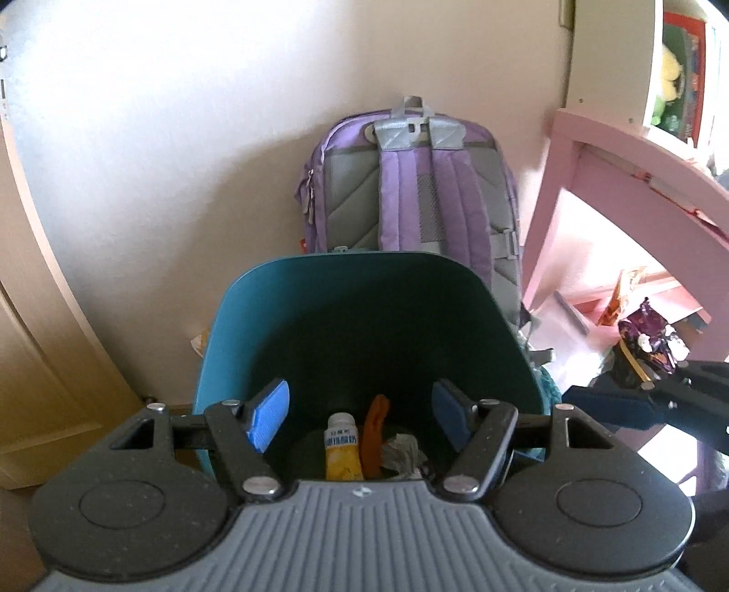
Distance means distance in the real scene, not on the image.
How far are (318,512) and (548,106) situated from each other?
2.384 ft

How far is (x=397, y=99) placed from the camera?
1.555 feet

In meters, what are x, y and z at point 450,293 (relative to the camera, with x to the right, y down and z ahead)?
(0.088, -0.010, 0.324)

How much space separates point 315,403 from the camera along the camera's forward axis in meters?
0.434

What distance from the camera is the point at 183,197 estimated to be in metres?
0.497

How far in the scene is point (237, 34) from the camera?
0.351 metres

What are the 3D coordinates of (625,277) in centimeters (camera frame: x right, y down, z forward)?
(73.2, -7.2, 72.7)

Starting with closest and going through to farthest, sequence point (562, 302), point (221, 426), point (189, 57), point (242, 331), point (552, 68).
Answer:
point (221, 426) → point (242, 331) → point (189, 57) → point (552, 68) → point (562, 302)

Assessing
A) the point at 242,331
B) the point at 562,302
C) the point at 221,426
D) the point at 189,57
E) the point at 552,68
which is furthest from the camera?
the point at 562,302

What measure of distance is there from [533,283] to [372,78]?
0.552m

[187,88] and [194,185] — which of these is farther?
[194,185]

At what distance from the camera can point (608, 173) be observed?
1.462ft

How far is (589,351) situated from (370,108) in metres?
0.749

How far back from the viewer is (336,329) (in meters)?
0.374

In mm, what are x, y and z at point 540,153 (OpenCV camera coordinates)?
(366, -306, 574)

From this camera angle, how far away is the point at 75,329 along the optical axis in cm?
47.3

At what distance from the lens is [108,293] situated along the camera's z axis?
0.562 m

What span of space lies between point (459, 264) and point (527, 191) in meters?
0.462

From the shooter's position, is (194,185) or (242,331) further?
(194,185)

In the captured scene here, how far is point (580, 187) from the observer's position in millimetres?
522

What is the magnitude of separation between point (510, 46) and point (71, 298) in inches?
35.93

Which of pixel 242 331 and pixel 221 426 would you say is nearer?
pixel 221 426

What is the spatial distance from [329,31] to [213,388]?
0.491m
